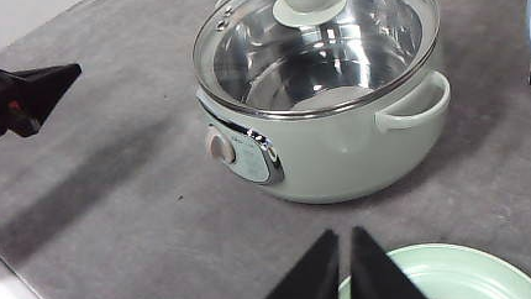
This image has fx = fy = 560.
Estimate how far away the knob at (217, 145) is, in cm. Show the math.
Real span ≈ 3.5 cm
Edges: (206, 134), (233, 161)
Span in the image = √((233 - 206)² + (161 - 134)²) = 38 px
Distance = focal length · real span / span in the image = 560 · 3.5 / 38 = 51.6 cm
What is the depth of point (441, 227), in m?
0.518
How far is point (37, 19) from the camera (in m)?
1.576
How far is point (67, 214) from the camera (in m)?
0.603
